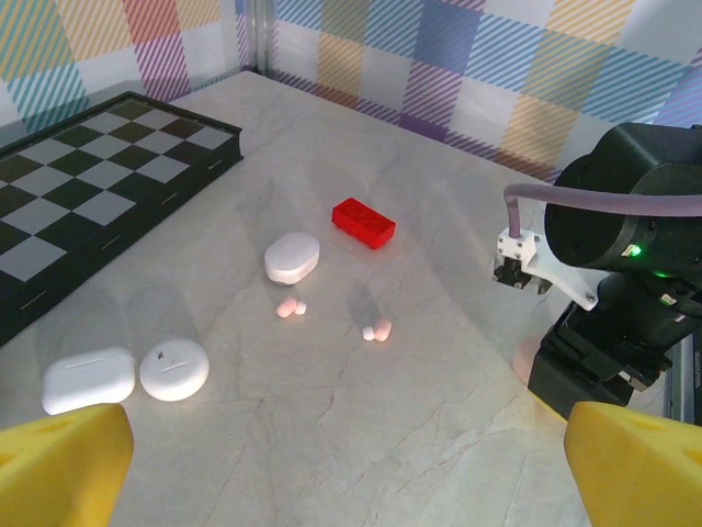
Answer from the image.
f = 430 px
> Who's closer to the camera, point (182, 413) or point (489, 276)?
point (182, 413)
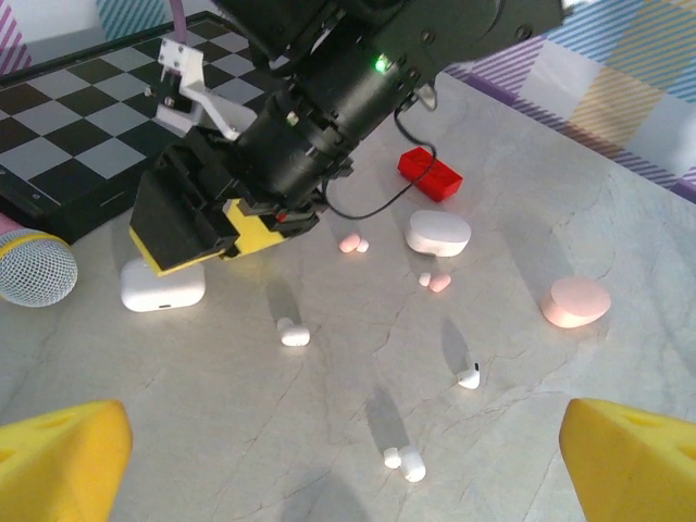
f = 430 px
> Who's closer to the camera, point (415, 473) or point (420, 244)?
point (415, 473)
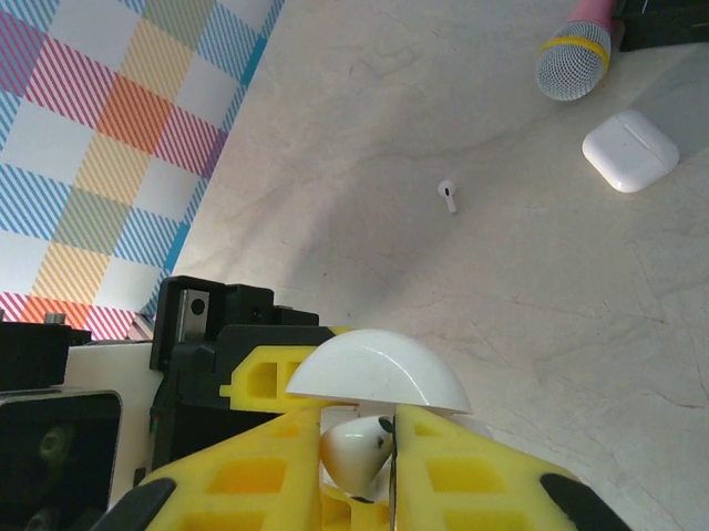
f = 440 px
> Who's closer to the camera, point (447, 459) or point (455, 360)?
point (447, 459)
